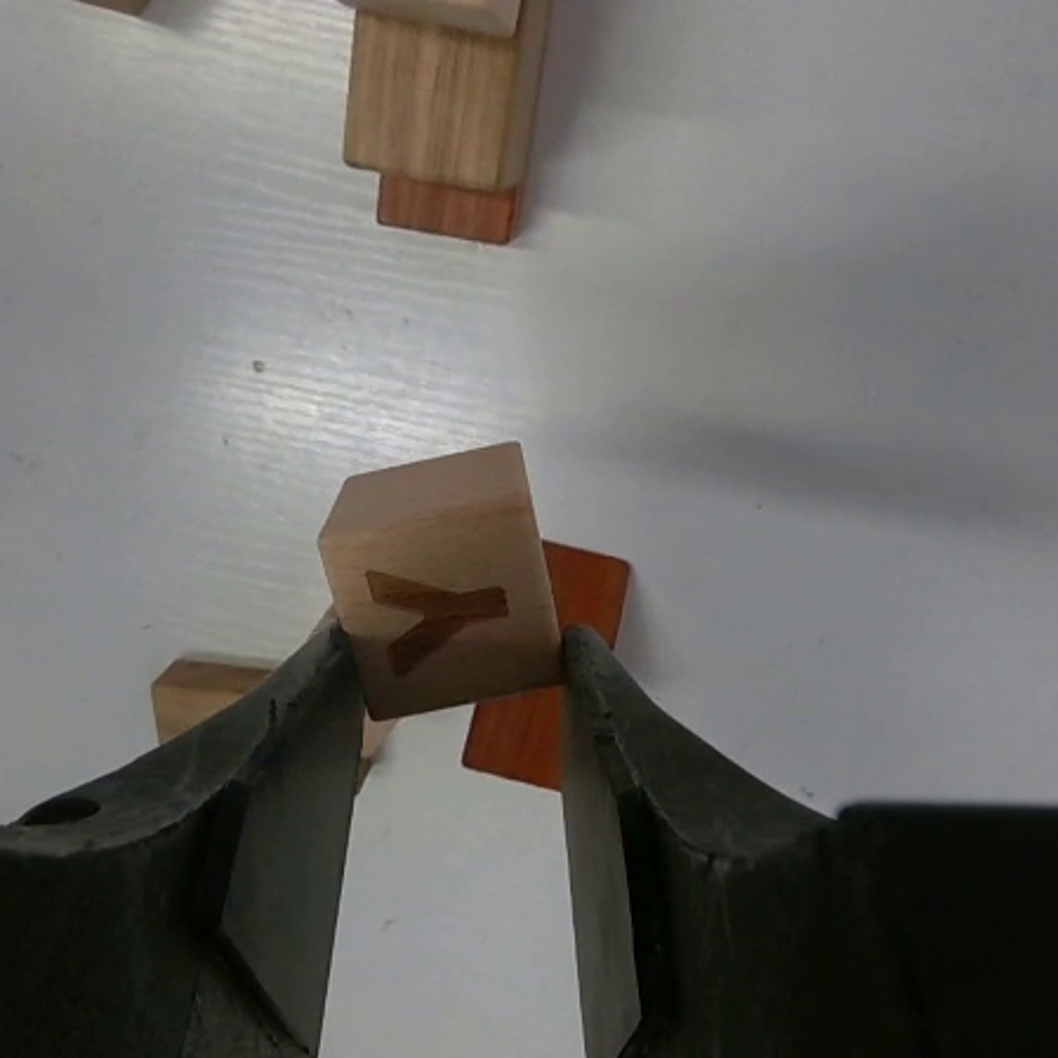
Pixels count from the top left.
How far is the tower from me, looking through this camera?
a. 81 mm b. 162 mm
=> b
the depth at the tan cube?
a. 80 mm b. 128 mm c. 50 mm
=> b
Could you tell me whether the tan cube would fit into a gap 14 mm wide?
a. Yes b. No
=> b
